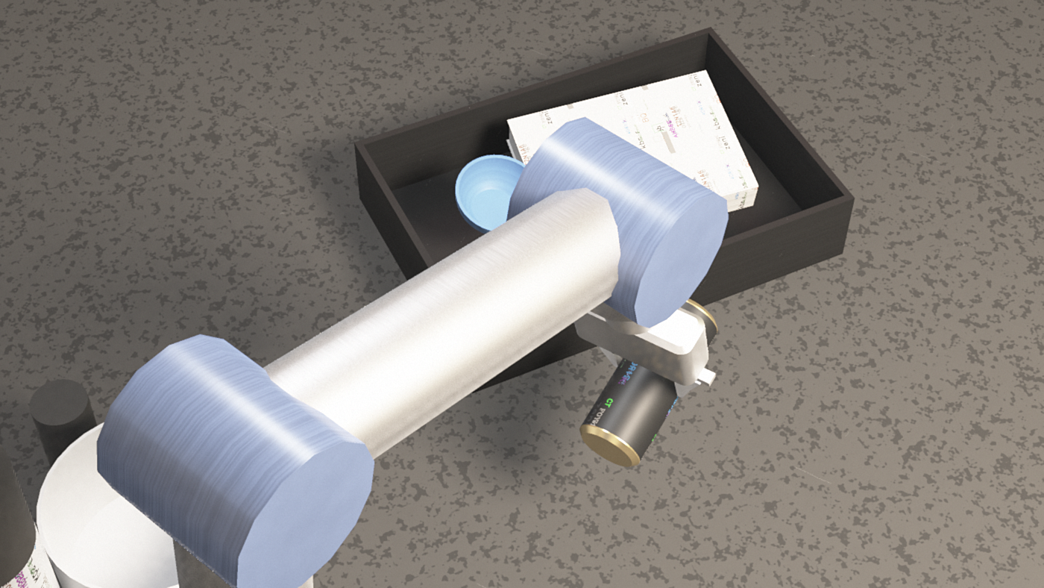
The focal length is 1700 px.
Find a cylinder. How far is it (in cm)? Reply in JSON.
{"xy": [61, 416], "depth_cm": 137.7}
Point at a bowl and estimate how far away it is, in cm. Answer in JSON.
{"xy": [487, 190], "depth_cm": 156.2}
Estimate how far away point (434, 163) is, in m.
1.636
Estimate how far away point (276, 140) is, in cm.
168.5
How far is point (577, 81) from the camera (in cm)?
164.5
